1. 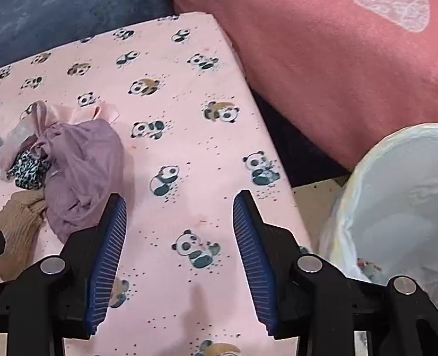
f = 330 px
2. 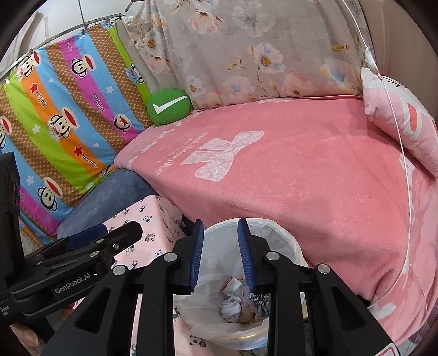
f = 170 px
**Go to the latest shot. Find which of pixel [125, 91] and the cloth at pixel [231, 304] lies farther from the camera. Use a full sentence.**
Ranking pixel [125, 91] and the cloth at pixel [231, 304] by depth, the farther comes out as pixel [125, 91].

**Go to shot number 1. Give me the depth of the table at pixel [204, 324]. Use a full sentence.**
The table at pixel [204, 324] has a depth from the camera of 21.8 centimetres.

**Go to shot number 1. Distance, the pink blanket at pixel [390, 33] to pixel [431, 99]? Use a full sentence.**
distance from the pink blanket at pixel [390, 33] to pixel [431, 99] is roughly 8.6 centimetres

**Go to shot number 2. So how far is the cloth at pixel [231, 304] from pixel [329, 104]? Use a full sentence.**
The real-world distance between the cloth at pixel [231, 304] and pixel [329, 104] is approximately 80.8 centimetres.

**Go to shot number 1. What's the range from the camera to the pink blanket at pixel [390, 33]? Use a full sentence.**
Looking through the camera, the pink blanket at pixel [390, 33] is about 30.6 centimetres away.

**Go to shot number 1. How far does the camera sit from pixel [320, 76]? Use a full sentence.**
The distance between the lens and pixel [320, 76] is 41.2 centimetres.

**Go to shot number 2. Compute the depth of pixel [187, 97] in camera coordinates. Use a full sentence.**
Pixel [187, 97] is at a depth of 116.9 centimetres.

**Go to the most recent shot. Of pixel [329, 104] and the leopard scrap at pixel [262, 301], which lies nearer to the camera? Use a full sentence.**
Measured from the camera, the closer of pixel [329, 104] and the leopard scrap at pixel [262, 301] is the leopard scrap at pixel [262, 301].

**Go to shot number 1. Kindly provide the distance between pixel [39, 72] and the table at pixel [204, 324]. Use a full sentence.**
A string stretched from pixel [39, 72] to the table at pixel [204, 324] would measure 40.4 centimetres.

